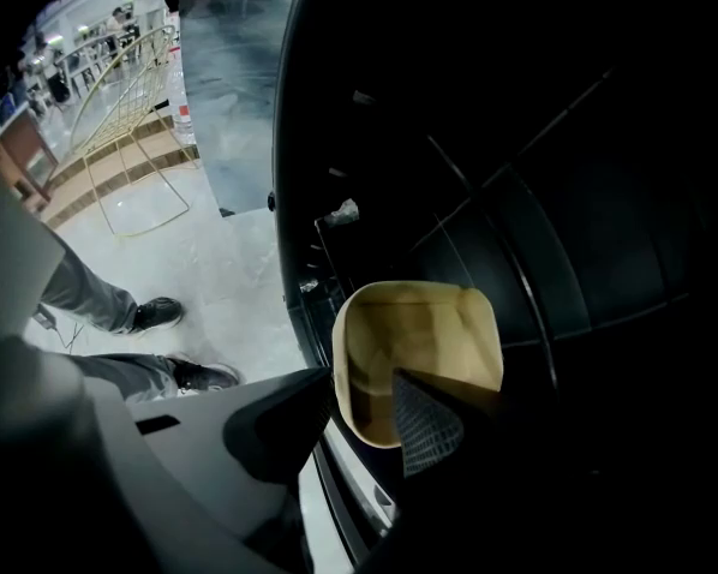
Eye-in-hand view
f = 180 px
1. What distance is the point at <261, 322> from the camera at?
About 25.4 in.
2. Point to any container.
<425, 330>
3. Assess if the point at <239, 328> is at a larger distance from the camera than the point at <256, 258>. Return a boolean.
false
